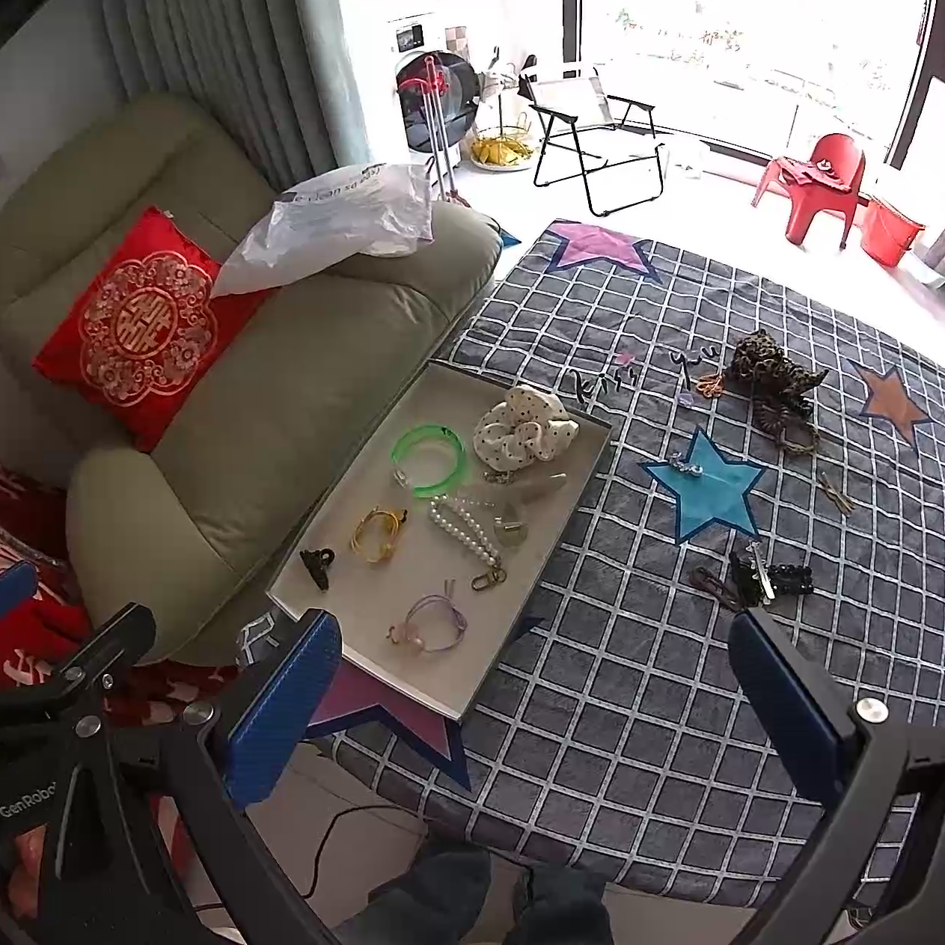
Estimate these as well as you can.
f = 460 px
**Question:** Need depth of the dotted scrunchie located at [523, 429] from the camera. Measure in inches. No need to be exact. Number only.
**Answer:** 17

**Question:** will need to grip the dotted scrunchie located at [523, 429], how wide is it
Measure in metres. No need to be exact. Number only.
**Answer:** 0.09

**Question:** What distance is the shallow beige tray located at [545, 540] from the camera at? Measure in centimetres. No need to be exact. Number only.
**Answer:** 41

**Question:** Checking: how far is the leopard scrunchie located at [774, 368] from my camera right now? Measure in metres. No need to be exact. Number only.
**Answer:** 0.46

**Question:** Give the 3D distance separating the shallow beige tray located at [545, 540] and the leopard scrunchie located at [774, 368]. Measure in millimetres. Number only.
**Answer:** 321

